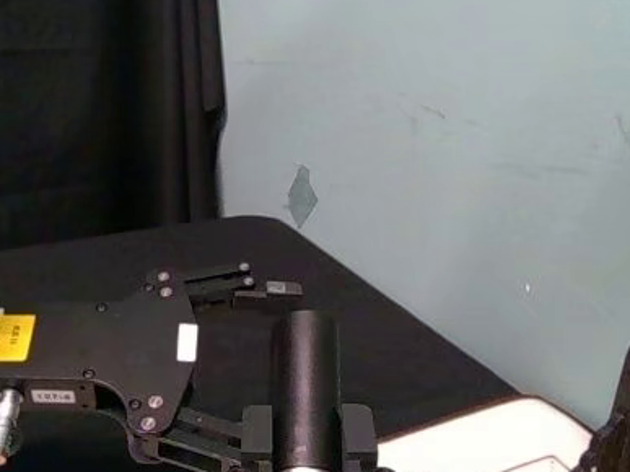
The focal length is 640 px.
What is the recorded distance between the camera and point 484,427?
1.413ft

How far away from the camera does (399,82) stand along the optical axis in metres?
0.553

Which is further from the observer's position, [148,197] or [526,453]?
[148,197]

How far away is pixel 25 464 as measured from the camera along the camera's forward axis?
0.379 meters

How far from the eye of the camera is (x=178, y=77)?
0.858 metres

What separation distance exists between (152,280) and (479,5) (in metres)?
0.315

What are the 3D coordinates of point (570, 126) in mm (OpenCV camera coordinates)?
(161, -70, 413)

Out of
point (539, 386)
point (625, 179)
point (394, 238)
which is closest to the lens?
point (625, 179)

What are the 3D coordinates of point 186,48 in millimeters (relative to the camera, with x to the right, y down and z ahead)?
(-174, -254, 850)

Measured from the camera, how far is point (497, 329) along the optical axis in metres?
0.499

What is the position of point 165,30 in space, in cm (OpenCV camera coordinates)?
(-19.9, -27.4, 83.5)

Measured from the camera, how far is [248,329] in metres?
0.539

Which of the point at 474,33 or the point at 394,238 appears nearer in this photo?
the point at 474,33

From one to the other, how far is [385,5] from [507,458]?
372 mm

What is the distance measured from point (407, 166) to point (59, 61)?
1.796ft

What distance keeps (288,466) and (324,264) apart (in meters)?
0.516

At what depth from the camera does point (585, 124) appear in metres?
0.404

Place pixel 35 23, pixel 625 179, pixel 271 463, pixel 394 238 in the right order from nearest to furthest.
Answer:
pixel 271 463 < pixel 625 179 < pixel 394 238 < pixel 35 23

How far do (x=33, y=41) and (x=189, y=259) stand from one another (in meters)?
0.406

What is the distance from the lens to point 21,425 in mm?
411

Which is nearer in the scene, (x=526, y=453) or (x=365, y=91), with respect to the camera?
(x=526, y=453)

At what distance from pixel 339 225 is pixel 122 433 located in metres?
0.336

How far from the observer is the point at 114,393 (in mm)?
263
